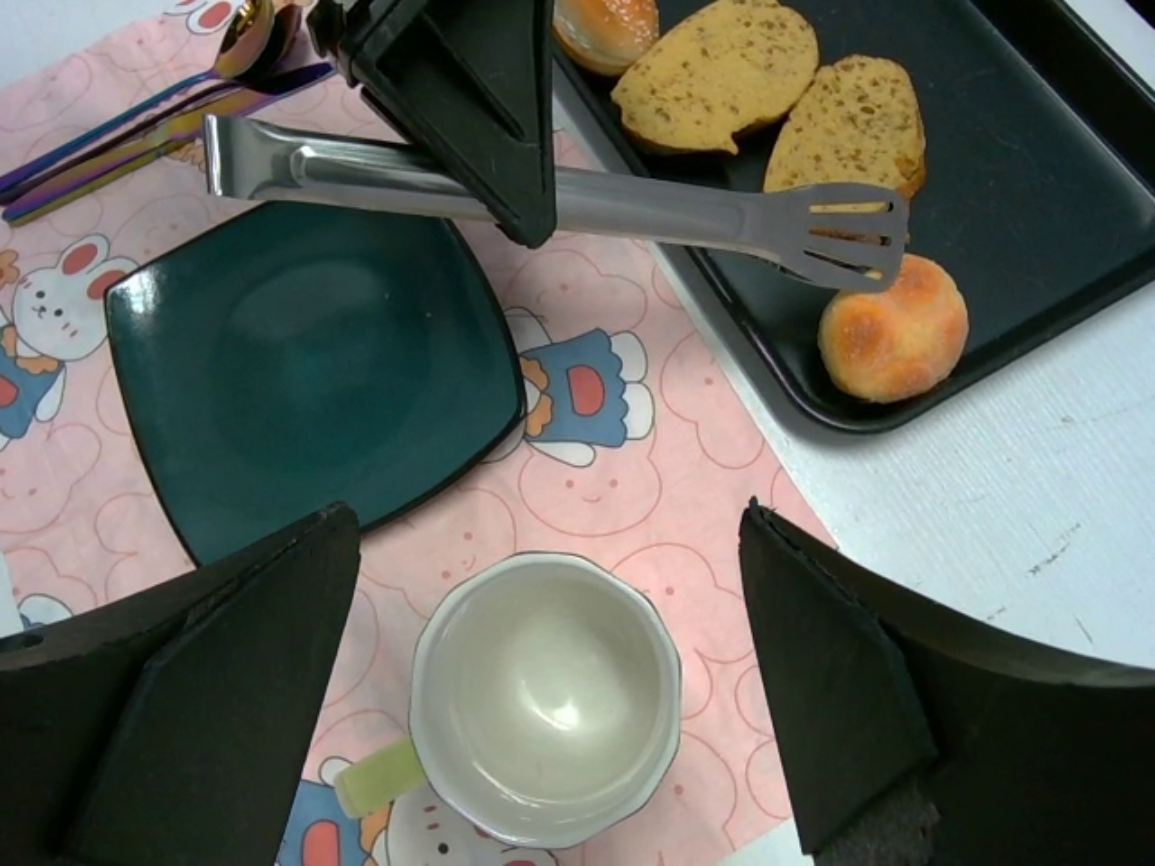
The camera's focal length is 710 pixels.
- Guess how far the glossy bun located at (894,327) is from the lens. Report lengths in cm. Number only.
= 30.9
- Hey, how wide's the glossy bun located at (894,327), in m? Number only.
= 0.070
